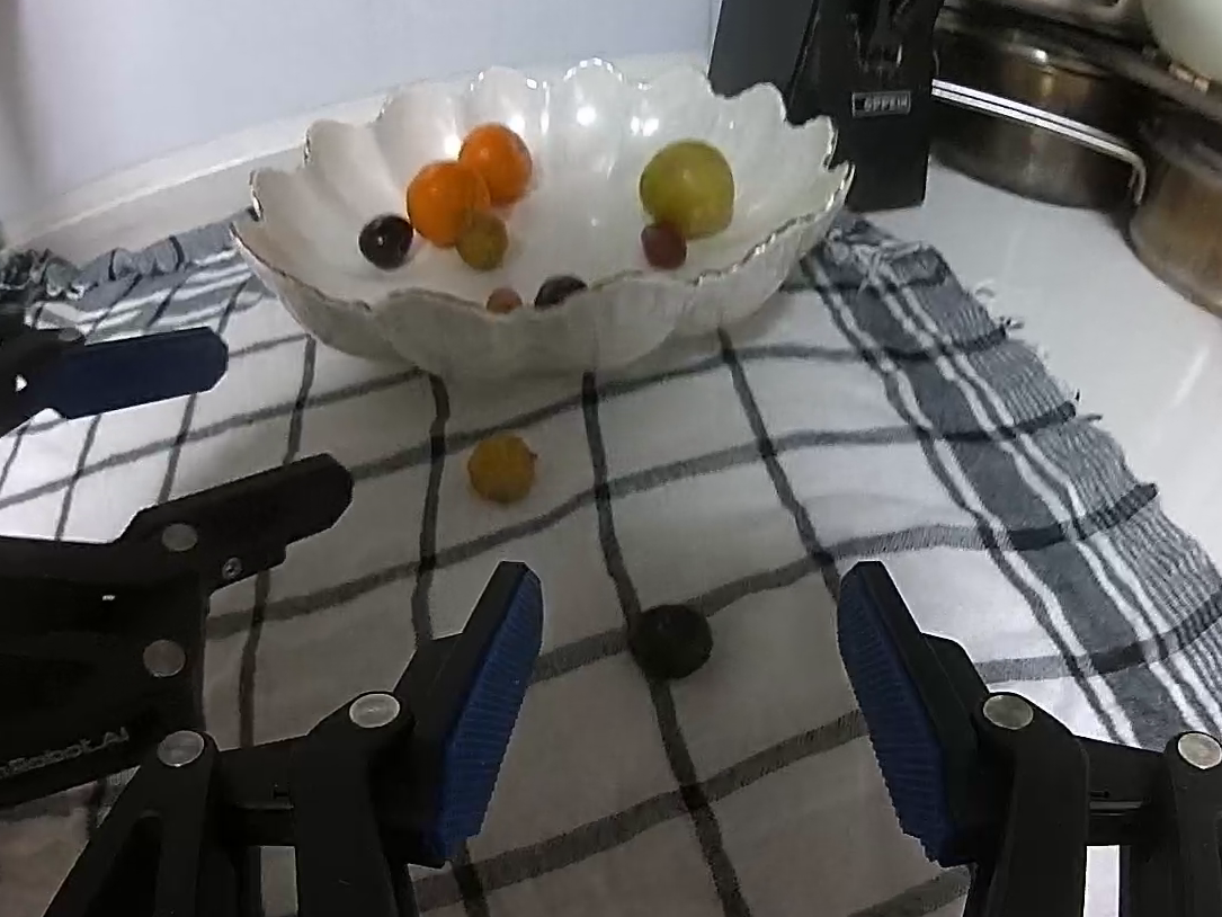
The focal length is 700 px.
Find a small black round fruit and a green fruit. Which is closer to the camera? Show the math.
Small black round fruit: pixel (669, 638), depth ≈ 17.6 cm
Green fruit: pixel (688, 185), depth ≈ 32.4 cm
Depths: 17.6 < 32.4
Closer to the camera: small black round fruit
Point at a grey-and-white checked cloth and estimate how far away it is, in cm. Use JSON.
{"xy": [694, 882], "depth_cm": 13.3}
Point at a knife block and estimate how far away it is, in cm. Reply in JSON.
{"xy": [794, 12], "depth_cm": 33.5}
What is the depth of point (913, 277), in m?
0.339
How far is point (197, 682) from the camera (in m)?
0.082
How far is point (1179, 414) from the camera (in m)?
0.264
